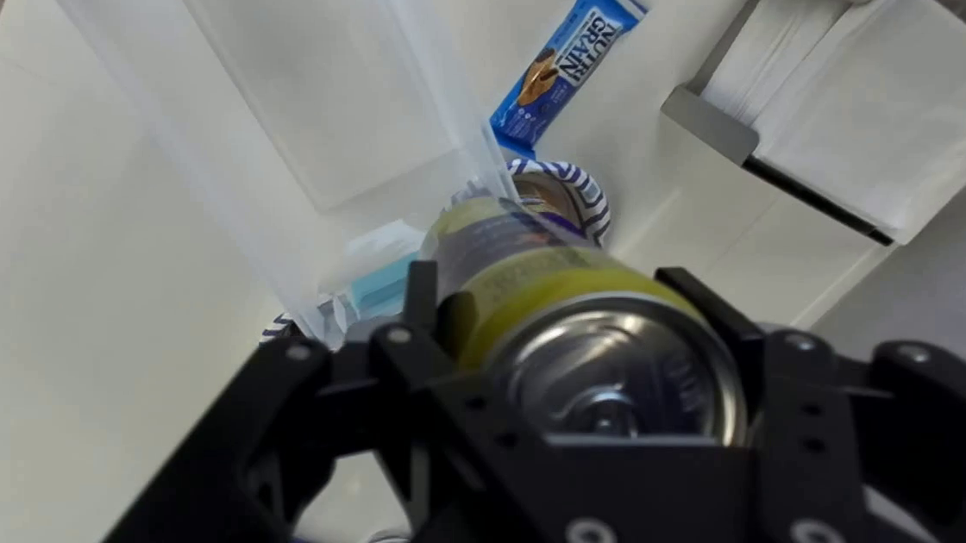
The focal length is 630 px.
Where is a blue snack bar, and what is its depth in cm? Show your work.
Position in the image: (606, 14)
Edge pixels: (541, 51), (582, 83)
Apparent size = sqrt((582 - 541)^2 + (83 - 51)^2) = 52 px
Actual size ≈ 3.9 cm
Distance from the camera = focal length * actual size / apparent size = 630 * 3.9 / 52 = 47.2 cm
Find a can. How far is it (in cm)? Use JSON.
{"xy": [594, 346], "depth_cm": 12.8}
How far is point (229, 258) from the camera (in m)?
0.511
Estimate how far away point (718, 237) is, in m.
0.586
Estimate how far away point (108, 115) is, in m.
0.437
